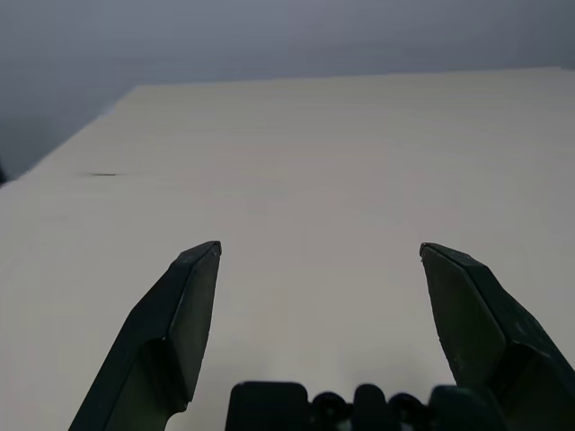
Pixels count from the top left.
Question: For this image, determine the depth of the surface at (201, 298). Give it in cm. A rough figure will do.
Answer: Depth: 10 centimeters.

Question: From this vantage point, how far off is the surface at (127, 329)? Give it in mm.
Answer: That's 73 millimeters.

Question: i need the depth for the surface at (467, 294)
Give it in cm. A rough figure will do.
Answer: That's 9 centimeters.

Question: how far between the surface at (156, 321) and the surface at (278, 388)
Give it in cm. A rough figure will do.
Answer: I'd say 3 centimeters.

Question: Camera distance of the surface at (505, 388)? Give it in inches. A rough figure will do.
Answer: 3 inches, roughly.

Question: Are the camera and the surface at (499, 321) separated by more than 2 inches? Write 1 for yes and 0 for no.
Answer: 1

